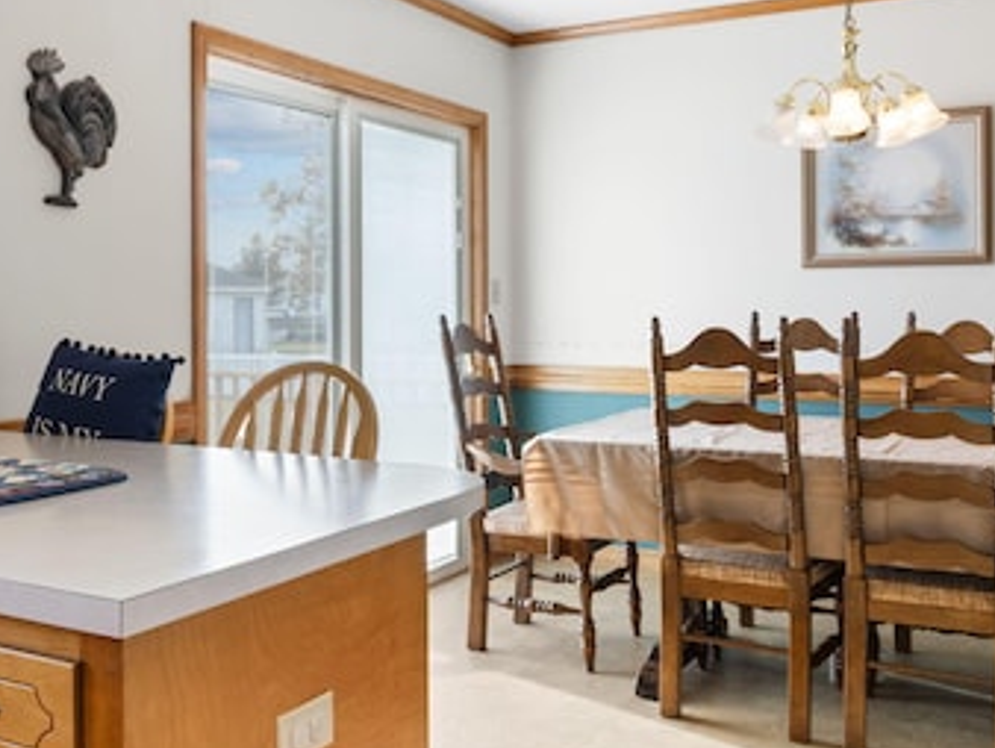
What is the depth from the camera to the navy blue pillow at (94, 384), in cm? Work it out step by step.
Opposite edges: (37, 386), (168, 406)
Actual span parallel to the image plane ≈ 28.8 cm
Span in pixels = √((168 - 37)² + (406 - 386)²) = 133 px
Focal length ≈ 1120 px
Distance from the camera = focal length · actual span / span in pixels = 1120 · 28.8 / 133 = 242.5 cm
